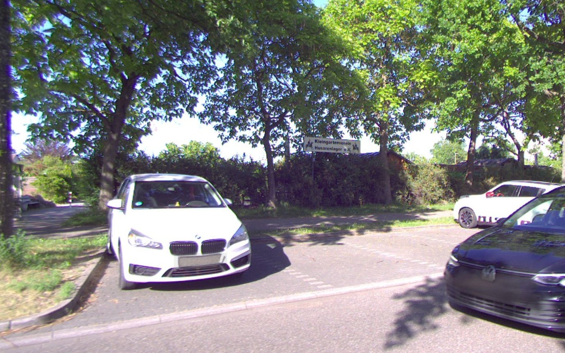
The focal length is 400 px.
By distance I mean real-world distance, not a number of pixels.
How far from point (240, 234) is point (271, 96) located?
1340 centimetres

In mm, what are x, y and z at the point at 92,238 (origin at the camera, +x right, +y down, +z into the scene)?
(-3949, 1252, 8848)

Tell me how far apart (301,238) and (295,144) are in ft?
30.9

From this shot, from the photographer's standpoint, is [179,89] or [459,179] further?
[459,179]

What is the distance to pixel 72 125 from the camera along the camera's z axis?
16.9 metres

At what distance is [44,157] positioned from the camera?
34402 millimetres

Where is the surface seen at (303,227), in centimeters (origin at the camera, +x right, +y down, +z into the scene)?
(59, 135, 1120)

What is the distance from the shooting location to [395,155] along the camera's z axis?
22375 millimetres

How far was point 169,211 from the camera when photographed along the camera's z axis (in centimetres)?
593

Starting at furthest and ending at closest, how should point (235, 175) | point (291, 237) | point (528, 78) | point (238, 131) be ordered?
point (238, 131)
point (235, 175)
point (528, 78)
point (291, 237)

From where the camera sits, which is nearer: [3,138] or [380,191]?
[3,138]

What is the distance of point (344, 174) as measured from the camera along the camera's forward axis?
17037 mm

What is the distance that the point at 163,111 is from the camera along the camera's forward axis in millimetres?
16902

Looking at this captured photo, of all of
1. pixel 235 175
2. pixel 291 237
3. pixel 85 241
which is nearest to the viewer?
pixel 85 241

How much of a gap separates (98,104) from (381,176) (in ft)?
40.3

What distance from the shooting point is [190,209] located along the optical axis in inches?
244

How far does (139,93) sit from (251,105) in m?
4.23

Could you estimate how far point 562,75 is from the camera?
36.0 ft

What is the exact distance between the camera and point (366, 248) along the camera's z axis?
881 centimetres

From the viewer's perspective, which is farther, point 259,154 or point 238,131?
point 238,131

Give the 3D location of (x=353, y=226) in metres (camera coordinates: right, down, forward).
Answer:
(2.04, 1.38, 11.42)

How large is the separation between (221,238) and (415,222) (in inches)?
337

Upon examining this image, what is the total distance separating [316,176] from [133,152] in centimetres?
718
